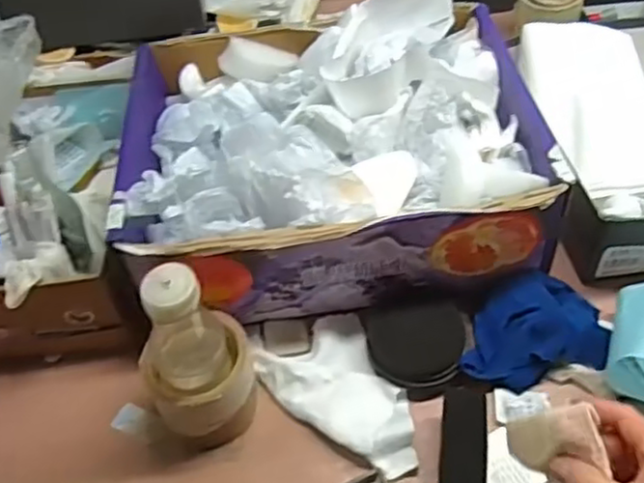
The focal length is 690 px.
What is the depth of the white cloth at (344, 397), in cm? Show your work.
Opposite edges: (314, 321), (408, 473)
Actual size: about 16.1 cm
Apparent size = sqrt((408 - 314)^2 + (473 - 321)^2) = 179 px
Depth = focal length * actual size / apparent size = 690 * 16.1 / 179 = 62.1 cm
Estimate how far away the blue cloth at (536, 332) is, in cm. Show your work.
Opposite edges: (462, 355), (608, 355)
Actual size: about 13.4 cm
Apparent size = 608 - 462 = 146 px
Depth = focal length * actual size / apparent size = 690 * 13.4 / 146 = 63.3 cm
